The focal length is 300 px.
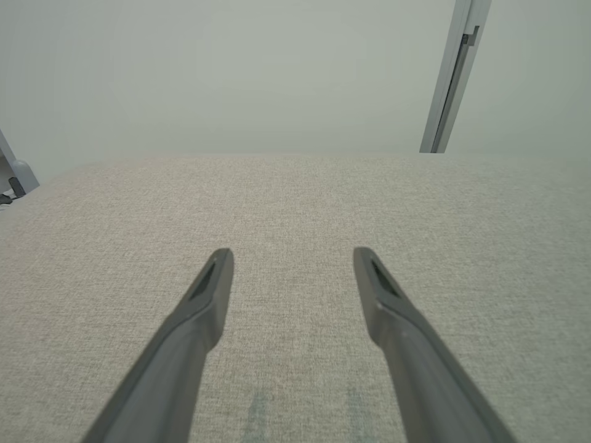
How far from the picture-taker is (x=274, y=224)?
0.864ft

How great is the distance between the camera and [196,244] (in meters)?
0.247

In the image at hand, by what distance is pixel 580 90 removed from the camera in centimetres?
56.6

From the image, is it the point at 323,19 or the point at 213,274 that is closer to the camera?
the point at 213,274

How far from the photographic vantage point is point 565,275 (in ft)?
0.682

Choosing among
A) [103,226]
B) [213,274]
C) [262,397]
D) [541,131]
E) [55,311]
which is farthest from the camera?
[541,131]

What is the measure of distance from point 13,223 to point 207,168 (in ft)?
0.660

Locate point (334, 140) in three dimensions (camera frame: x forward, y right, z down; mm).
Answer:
(637, 80, -170)

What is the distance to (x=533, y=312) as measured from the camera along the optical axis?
186 millimetres

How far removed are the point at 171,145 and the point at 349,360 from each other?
594 mm

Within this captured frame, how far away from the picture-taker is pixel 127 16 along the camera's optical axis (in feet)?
1.589

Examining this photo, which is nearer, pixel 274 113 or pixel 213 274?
pixel 213 274

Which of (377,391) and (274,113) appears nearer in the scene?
(377,391)

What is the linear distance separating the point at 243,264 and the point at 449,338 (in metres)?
0.141

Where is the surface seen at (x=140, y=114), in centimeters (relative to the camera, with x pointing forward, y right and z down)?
(59.1, -30.5, -21.0)

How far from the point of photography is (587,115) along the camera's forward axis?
0.597m

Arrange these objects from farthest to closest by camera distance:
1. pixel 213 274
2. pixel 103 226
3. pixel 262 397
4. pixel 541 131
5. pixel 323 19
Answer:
pixel 541 131, pixel 323 19, pixel 103 226, pixel 262 397, pixel 213 274

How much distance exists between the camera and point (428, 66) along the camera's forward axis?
54.8 centimetres

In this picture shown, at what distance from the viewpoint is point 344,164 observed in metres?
0.368

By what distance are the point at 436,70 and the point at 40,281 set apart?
64.6 cm

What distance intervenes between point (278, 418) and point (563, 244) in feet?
0.812

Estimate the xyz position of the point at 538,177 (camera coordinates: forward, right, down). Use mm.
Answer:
(328, 269, -49)

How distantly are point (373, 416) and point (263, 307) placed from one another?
8.6 cm
